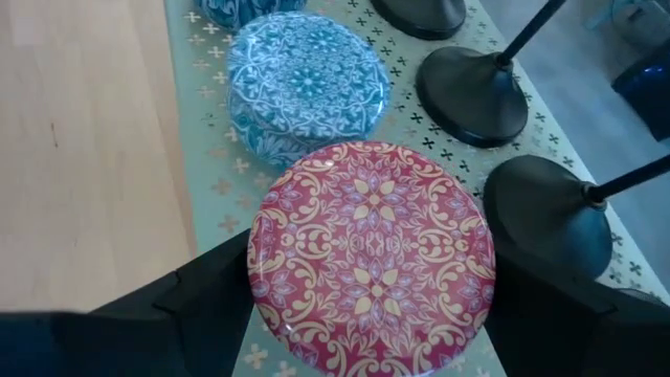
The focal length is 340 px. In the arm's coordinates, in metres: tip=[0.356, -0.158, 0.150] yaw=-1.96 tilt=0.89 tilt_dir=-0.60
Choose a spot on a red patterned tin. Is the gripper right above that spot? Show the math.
Red patterned tin: at (373, 257)
Spot straight below the gripper: (366, 243)
Gap right in the image ≈ -0.007 m (as if seen from straight overhead; perspective puts the point's pixel right of the landing spot)
Gap up in the image ≈ -0.012 m
Image right, in the arm's axes = (cos(yaw), sin(yaw)) = (cos(-1.96), sin(-1.96)) = (-0.379, -0.925)
Image up, in the arm's axes = (-sin(yaw), cos(yaw)) = (0.925, -0.379)
Move = gap right × image right + gap up × image up = -0.007 × (-0.379, -0.925) + (-0.012) × (0.925, -0.379) = (-0.008, 0.011) m
Goal = tip + move = (0.356, -0.158) + (-0.008, 0.011) = (0.348, -0.147) m
Length of the move = √((-0.008)² + 0.011²) = 0.014 m
Lined up (within 0.02 m)? 0.014 < 0.02, so yes
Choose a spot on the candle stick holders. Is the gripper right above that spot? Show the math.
Candle stick holders: at (473, 94)
Spot straight below the gripper: (366, 243)
Gap right in the image ≈ 0.070 m
Gap up in the image ≈ 0.095 m
Image right, in the arm's axes = (cos(yaw), sin(yaw)) = (cos(-1.96), sin(-1.96)) = (-0.379, -0.925)
Image up, in the arm's axes = (-sin(yaw), cos(yaw)) = (0.925, -0.379)
Move = gap right × image right + gap up × image up = 0.070 × (-0.379, -0.925) + 0.095 × (0.925, -0.379) = (0.061, -0.101) m
Goal = tip + move = (0.356, -0.158) + (0.061, -0.101) = (0.417, -0.259) m
Length of the move = √(0.061² + (-0.101)²) = 0.118 m
Lined up (within 0.02 m)? 0.118 ≥ 0.02, so no
